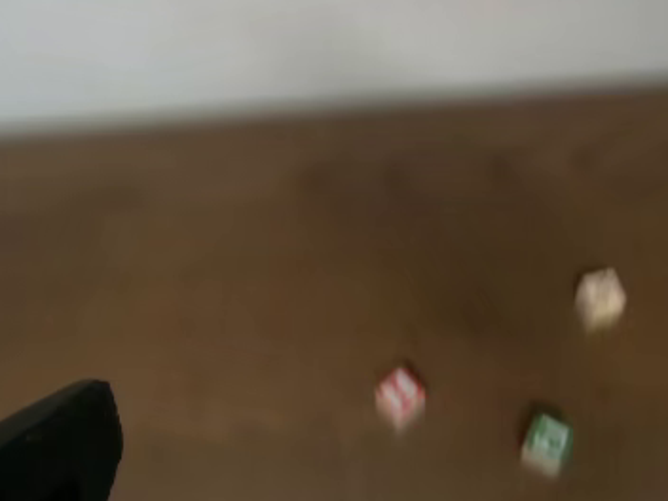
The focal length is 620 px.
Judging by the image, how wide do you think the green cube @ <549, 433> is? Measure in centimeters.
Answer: About 3.5 cm.
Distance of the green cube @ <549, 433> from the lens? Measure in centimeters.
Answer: About 47.8 cm.
